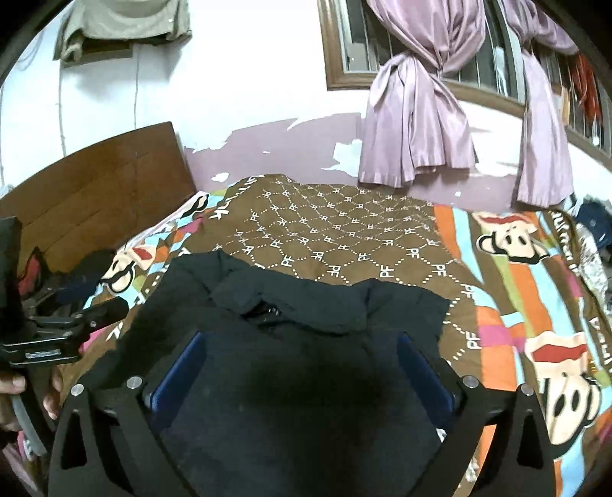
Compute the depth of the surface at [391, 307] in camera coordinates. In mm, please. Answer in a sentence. The depth of the surface at [391, 307] is 361 mm.
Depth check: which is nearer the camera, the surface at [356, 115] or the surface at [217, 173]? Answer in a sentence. Measured from the camera, the closer of the surface at [356, 115] and the surface at [217, 173] is the surface at [356, 115].
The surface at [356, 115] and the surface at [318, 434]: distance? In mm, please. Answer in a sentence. The surface at [356, 115] and the surface at [318, 434] are 1151 mm apart.
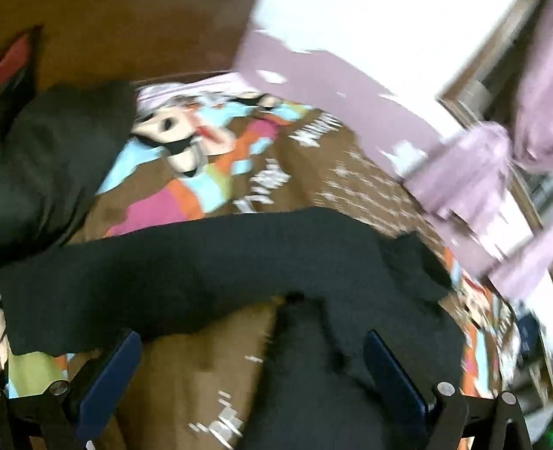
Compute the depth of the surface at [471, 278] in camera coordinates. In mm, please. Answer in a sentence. The depth of the surface at [471, 278] is 1182 mm.
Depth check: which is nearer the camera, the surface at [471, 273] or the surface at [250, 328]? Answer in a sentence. Measured from the camera, the closer of the surface at [471, 273] and the surface at [250, 328] is the surface at [250, 328].
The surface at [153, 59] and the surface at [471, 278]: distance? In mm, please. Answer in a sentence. The surface at [153, 59] and the surface at [471, 278] are 1761 mm apart.
